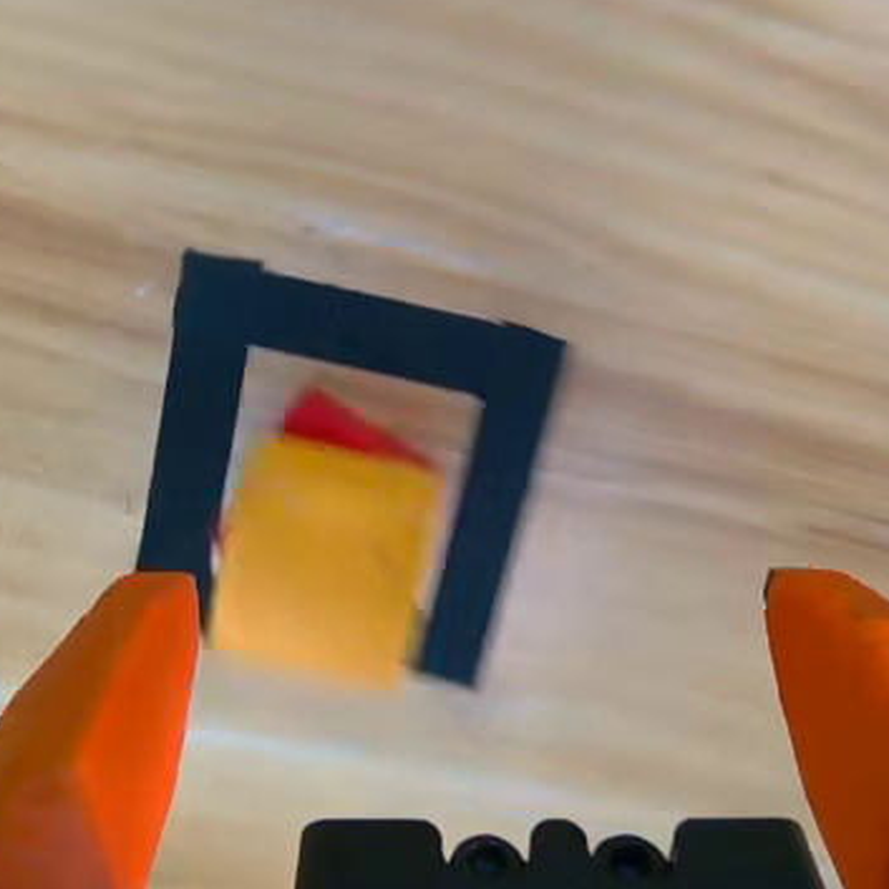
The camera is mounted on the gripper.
Determine whether the yellow cube is wider than 3 inches. (yes/no) no
How far is the yellow cube from where the picture was taken, in inches? Round it. Write numbers in words. eight inches
